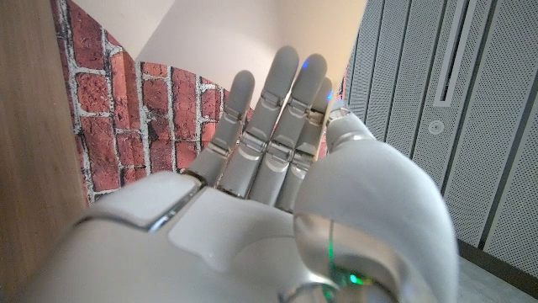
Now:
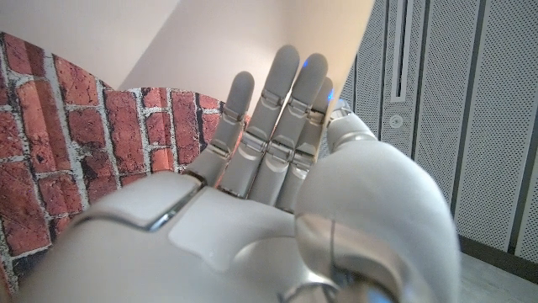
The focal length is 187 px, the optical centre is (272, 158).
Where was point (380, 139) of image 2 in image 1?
[412, 143]
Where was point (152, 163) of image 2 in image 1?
[202, 134]
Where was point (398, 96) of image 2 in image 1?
[442, 100]
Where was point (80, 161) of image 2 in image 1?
[147, 123]
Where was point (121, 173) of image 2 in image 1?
[176, 139]
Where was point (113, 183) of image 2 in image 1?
[169, 147]
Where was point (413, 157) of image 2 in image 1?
[450, 165]
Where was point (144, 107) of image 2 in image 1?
[201, 83]
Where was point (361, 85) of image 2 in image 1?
[401, 87]
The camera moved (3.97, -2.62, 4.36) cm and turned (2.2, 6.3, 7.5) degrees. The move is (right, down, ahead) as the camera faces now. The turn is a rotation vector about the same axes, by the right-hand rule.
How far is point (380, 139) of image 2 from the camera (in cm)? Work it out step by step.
Match in image 1: (412, 143)
Lens distortion: small
Corrected for the turn = (412, 143) rotated by (-2.2, -6.3, -7.5) degrees = (379, 135)
Parallax in y = 135 - 139 = -4 px, too small to triangulate
Depth ~ 119.6 cm
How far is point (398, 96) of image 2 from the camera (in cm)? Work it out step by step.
Match in image 1: (442, 100)
Lens distortion: small
Corrected for the turn = (442, 100) rotated by (-2.2, -6.3, -7.5) degrees = (399, 94)
Parallax in y = 94 - 96 = -2 px, too small to triangulate
Depth ~ 108.7 cm
